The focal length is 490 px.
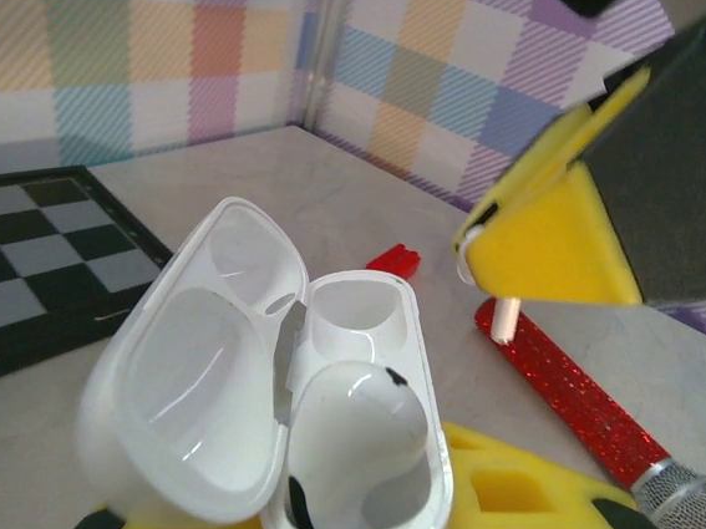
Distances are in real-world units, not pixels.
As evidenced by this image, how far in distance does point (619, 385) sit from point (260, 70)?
62.3 cm

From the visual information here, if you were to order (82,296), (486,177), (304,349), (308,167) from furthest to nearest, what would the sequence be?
(486,177), (308,167), (82,296), (304,349)

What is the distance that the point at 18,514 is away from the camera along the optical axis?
24.4cm

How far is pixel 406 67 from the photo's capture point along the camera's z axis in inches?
29.67

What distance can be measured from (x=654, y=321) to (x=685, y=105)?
56.3cm

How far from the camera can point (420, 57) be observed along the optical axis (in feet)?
2.419

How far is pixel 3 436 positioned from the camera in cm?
27.4

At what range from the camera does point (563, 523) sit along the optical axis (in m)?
0.057

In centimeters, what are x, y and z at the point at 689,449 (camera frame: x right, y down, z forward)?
(28.4, 15.6, 40.5)

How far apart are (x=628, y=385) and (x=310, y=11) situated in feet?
2.219

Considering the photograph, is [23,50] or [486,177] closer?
[23,50]

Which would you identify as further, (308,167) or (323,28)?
(323,28)

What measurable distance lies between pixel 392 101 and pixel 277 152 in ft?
0.714

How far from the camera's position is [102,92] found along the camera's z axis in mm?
537

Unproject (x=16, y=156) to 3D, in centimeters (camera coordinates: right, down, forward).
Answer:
(-33.9, -11.0, 49.3)

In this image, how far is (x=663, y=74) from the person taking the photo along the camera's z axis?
0.101 metres

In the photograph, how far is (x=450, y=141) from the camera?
0.756m

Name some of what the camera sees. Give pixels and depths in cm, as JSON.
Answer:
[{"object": "open charging case", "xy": [211, 376], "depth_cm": 5.6}]
